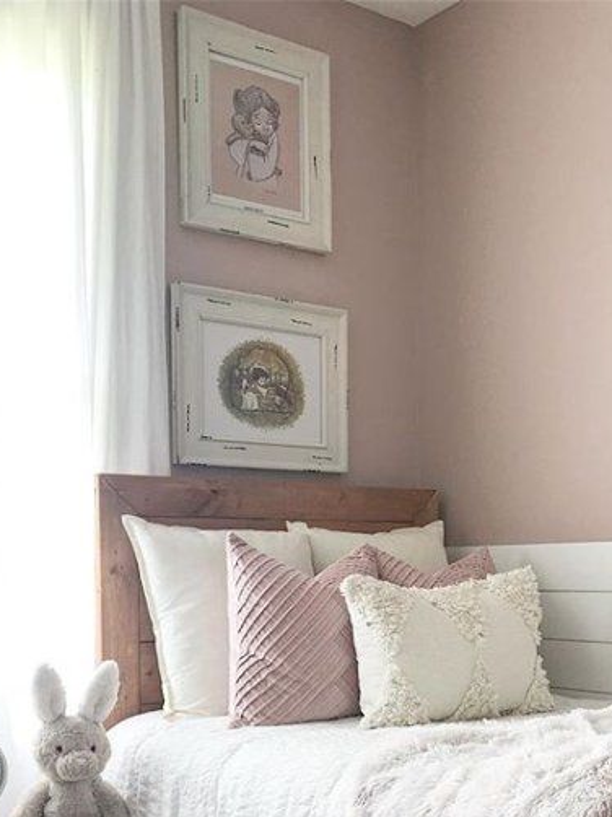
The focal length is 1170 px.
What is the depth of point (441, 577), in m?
2.691
